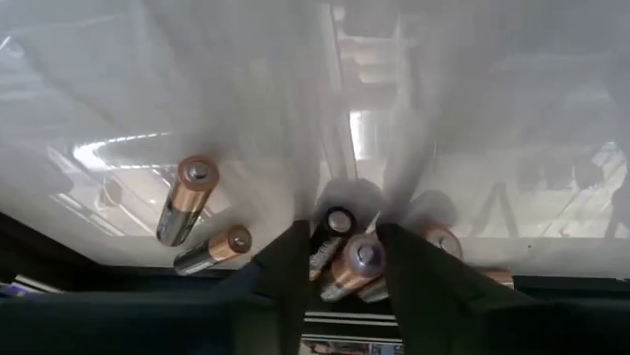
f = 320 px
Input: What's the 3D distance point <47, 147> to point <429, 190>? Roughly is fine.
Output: 11 centimeters
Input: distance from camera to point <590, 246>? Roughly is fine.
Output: 10 centimeters
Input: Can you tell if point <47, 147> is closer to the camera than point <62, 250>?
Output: yes
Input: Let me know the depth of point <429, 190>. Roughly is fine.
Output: 9 centimeters
